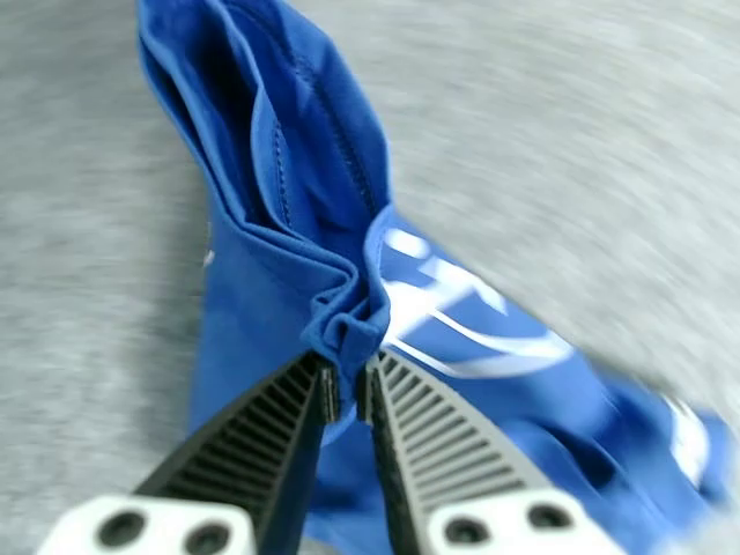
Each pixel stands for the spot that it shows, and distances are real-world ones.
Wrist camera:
Between the point at (220, 73) and the point at (500, 137), the distance is 10.8 centimetres.
In camera coordinates, the point at (630, 260) has a depth of 22.3 centimetres.
The point at (422, 42) is farther from the camera than the point at (220, 73) by 3.0 centimetres.
The point at (516, 23) appears at a camera distance of 20.0 centimetres.
The picture puts the point at (657, 118) at a depth of 21.3 centimetres.
